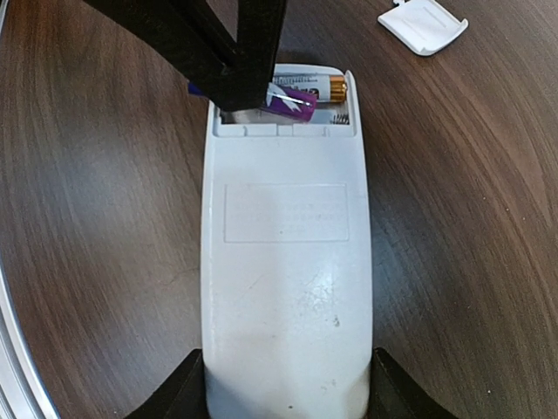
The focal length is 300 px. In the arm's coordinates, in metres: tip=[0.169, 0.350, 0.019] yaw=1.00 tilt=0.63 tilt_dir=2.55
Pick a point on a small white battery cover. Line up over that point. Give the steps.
Small white battery cover: at (423, 25)
Going straight down, the gripper lands at: (288, 366)
Gap right in the picture ≈ 0.078 m
Gap up in the picture ≈ 0.157 m
Picture right, in the arm's axes = (cos(yaw), sin(yaw)) = (cos(1.00), sin(1.00)) = (0.540, 0.841)
Picture up, in the arm's axes = (-sin(yaw), cos(yaw)) = (-0.841, 0.540)
Move = gap right × picture right + gap up × picture up = 0.078 × (0.540, 0.841) + 0.157 × (-0.841, 0.540) = (-0.090, 0.150) m
Goal = tip + move = (0.169, 0.350) + (-0.090, 0.150) = (0.079, 0.500) m
Distance to move = √((-0.090)² + 0.150²) = 0.175 m
Already lined up (within 0.02 m)? 0.175 ≥ 0.02, so no
